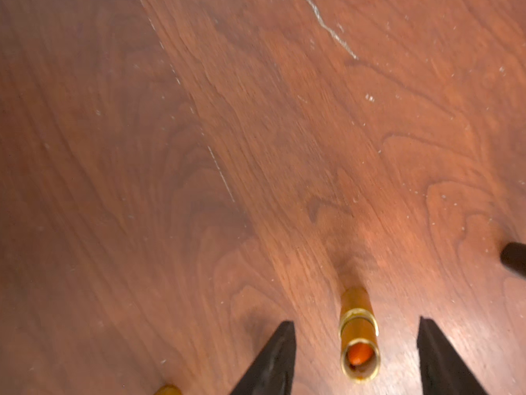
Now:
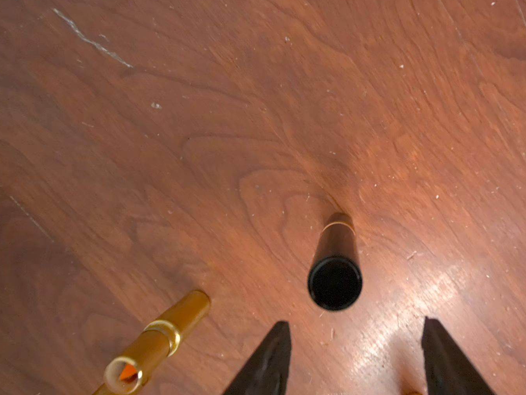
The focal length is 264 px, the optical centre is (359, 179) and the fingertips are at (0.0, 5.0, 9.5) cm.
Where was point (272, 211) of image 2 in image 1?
[452, 224]
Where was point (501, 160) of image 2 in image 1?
out of view
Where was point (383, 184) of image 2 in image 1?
out of view
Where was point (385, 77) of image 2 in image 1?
out of view
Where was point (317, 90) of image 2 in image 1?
[518, 121]
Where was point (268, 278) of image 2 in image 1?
[432, 293]
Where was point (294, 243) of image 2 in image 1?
[466, 262]
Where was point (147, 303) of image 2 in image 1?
[306, 288]
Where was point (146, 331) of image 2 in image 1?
[356, 317]
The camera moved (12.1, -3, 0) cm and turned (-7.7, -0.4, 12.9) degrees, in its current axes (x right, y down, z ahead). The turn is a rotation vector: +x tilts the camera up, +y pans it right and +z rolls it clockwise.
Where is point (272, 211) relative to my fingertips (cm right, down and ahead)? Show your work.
Match in image 1: (452, 224)
Lens distortion: small
Without the rotation = (452, 224) rotated by (7.7, 0.4, -12.9) degrees = (457, 167)
Shift in x = 457 - 272 = 185 px
Pixels from centre = 457 - 359 = 98 px
Depth = (focal length * move right - pixels from centre * move ahead) / shift = (264 * 12.1 - 98 * 0) / 185 = (3194.4 - 0) / 185 = 3194.4 / 185 = 17.3 cm
Right of the camera: about -5.7 cm
Down from the camera: about 1.9 cm
From the fingertips = (right, down, depth) - fingertips = (-5.7, 1.9, 17.3) - (0.0, 5.0, 9.5) = (-5.7, -3.1, 7.8) cm
Between the fingers? no
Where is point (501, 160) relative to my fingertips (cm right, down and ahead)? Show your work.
Match in image 1: out of view, so can't triangulate
Depth: about 17.7 cm
Right of the camera = (x - centre x) * depth / focal length = (501 - 359) * 17.7 / 264 = 9.5 cm
Down from the camera = (y - centre y) * depth / focal length = (160 - 179) * 17.7 / 264 = -1.3 cm
From the fingertips = (right, down, depth) - fingertips = (9.5, -1.3, 17.7) - (0.0, 5.0, 9.5) = (9.5, -6.3, 8.2) cm
Between the fingers? no
